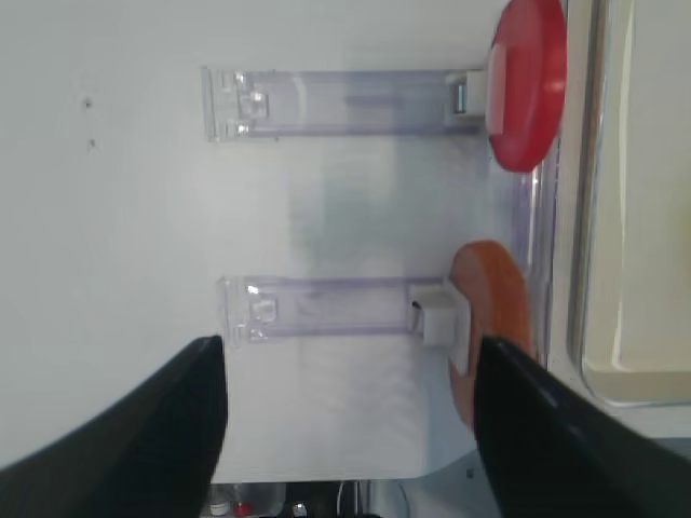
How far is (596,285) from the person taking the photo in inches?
12.22

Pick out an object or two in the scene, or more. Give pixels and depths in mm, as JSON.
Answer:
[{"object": "tomato slice", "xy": [529, 85], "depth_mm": 219}]

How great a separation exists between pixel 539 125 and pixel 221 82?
162 mm

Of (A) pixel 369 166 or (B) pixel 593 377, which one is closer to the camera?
(A) pixel 369 166

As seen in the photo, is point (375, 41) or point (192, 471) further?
point (375, 41)

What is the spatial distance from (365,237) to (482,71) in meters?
0.107

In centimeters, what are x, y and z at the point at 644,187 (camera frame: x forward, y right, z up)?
(30.0, 16.7, 2.7)

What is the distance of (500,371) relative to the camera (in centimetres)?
10.1

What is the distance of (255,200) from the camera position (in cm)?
29.2

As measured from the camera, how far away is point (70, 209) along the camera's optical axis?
289 mm

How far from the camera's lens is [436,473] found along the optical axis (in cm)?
32.7

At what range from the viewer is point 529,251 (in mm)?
304

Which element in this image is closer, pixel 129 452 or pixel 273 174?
pixel 129 452

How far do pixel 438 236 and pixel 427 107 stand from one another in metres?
0.072

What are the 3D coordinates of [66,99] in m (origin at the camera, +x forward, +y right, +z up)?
(0.279, -0.146, 0.071)

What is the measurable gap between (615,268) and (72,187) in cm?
30.7

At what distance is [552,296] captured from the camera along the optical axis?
1.014ft

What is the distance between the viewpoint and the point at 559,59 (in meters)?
0.208
